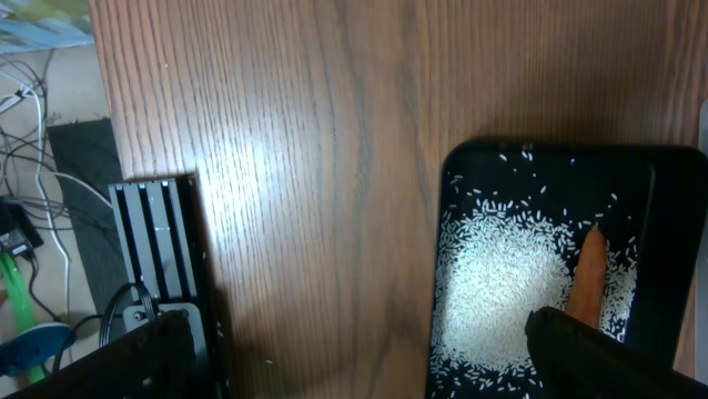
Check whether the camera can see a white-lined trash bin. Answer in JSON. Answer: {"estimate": false}
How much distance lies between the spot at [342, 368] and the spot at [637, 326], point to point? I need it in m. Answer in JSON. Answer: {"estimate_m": 0.260}
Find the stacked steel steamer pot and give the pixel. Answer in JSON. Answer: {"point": null}
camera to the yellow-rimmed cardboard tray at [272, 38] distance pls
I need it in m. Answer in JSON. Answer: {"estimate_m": null}
